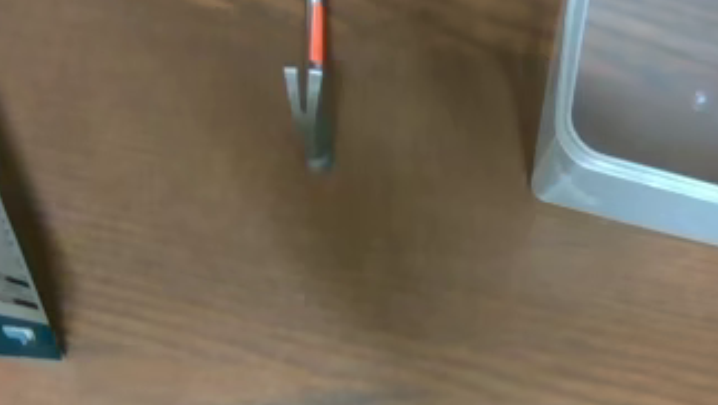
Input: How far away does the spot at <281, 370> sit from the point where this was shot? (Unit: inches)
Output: It's about 13.5 in away.
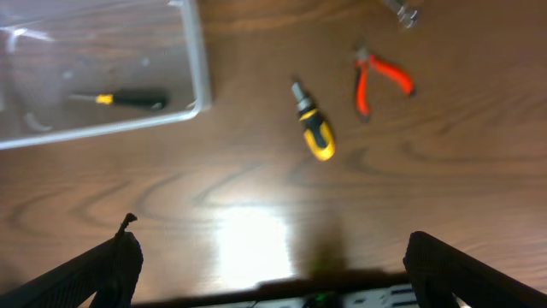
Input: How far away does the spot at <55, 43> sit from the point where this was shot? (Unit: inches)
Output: It's about 15.7 in away.
